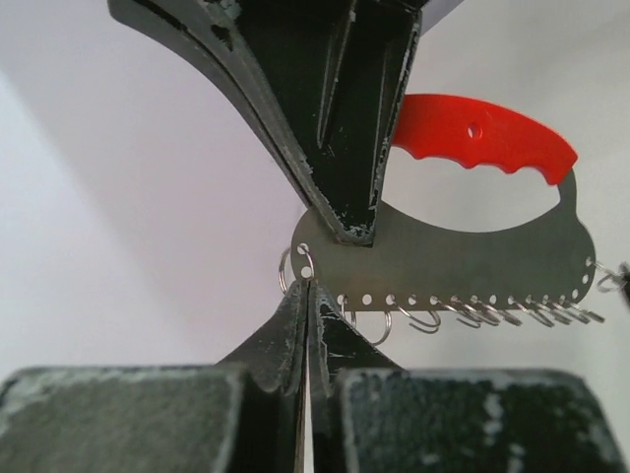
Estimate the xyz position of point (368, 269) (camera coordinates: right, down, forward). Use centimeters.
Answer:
(1.9, 1.2, 15.3)

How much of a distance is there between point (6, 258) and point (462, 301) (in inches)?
28.05

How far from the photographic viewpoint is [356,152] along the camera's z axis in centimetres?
14.6

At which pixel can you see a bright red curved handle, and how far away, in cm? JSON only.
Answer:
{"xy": [484, 138], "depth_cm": 17.3}

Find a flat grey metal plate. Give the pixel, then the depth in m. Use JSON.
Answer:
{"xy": [465, 258], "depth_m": 0.168}

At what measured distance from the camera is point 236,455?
0.034 m

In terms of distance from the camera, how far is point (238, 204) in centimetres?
88.5

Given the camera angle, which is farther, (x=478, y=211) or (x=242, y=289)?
(x=242, y=289)

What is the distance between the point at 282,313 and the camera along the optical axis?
0.361ft

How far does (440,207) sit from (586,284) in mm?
394

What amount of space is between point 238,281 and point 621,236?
0.637 m

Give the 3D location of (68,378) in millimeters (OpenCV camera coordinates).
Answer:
(-20, 11, 33)

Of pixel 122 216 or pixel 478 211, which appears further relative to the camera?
pixel 122 216

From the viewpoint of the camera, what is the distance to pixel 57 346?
644 mm

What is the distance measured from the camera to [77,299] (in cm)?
67.6

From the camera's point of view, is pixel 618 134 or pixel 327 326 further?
pixel 618 134

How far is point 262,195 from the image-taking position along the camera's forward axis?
3.035ft

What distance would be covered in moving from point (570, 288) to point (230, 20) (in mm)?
177

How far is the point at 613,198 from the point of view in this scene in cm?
39.2
